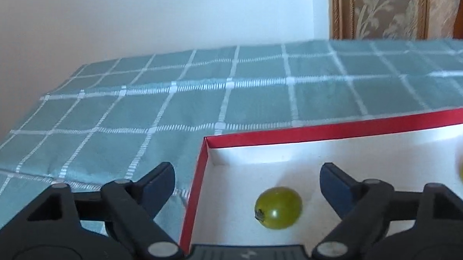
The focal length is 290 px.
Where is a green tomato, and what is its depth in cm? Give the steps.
Position in the image: (278, 207)
Edge pixels: (254, 207), (302, 207)
Apparent size = 302 - 254 = 48 px
Physical size: about 3.4 cm
Depth = focal length * physical size / apparent size = 290 * 3.4 / 48 = 20.5 cm
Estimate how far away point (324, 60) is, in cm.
48.0
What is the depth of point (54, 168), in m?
0.28
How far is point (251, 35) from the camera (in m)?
0.81
